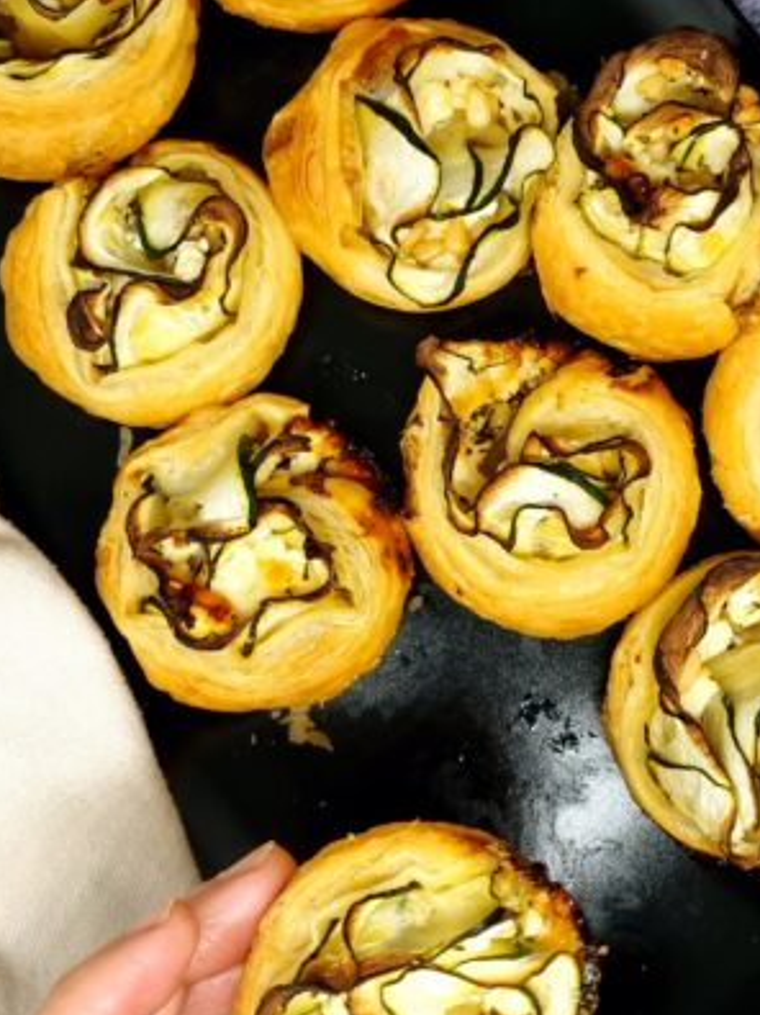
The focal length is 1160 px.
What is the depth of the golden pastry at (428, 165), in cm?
27.2
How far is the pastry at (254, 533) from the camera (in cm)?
25.9
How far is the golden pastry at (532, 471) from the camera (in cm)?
26.1
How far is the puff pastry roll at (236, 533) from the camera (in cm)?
25.9
